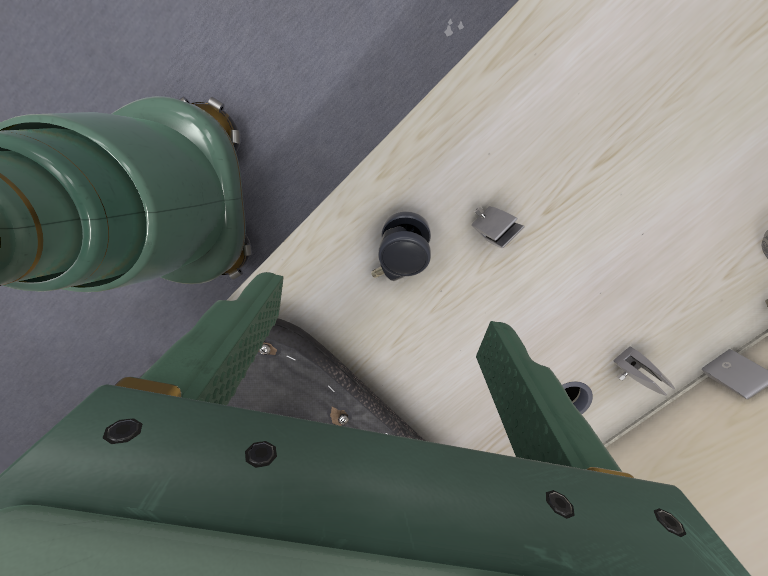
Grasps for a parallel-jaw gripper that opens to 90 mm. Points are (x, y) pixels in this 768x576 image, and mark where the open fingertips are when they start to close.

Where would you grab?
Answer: [[630, 384], [658, 357]]

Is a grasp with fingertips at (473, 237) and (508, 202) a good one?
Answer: Yes

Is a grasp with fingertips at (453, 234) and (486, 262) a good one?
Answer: No

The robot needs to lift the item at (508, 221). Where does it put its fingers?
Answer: [[473, 242], [515, 203]]

